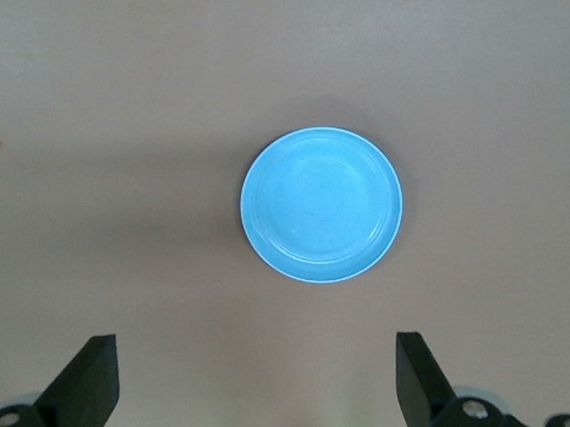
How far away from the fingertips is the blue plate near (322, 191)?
0.433 m
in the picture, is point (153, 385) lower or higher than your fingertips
lower
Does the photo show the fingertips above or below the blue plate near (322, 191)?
below
